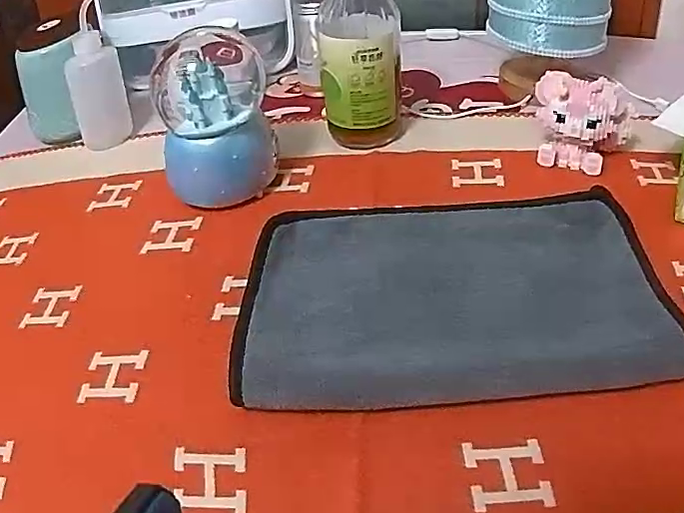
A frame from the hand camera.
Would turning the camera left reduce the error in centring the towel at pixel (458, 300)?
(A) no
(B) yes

(A) no

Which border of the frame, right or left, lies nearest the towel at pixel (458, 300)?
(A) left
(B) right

(B) right

